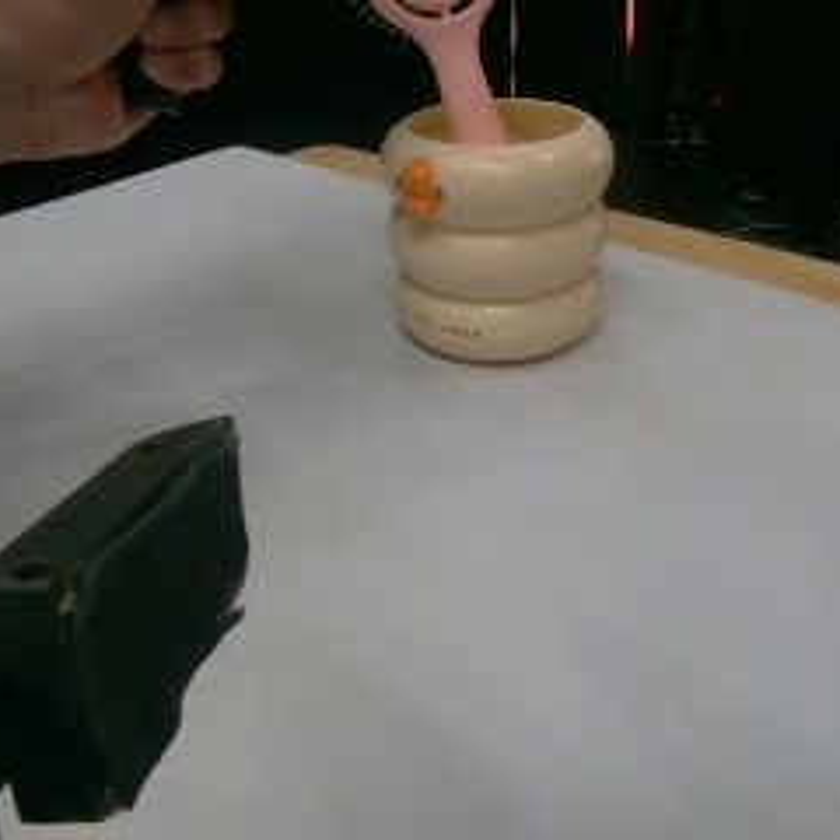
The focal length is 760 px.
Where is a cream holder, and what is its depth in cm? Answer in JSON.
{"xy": [502, 211], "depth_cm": 30.5}
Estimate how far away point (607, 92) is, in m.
1.627
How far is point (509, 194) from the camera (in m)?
0.301
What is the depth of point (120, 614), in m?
0.069
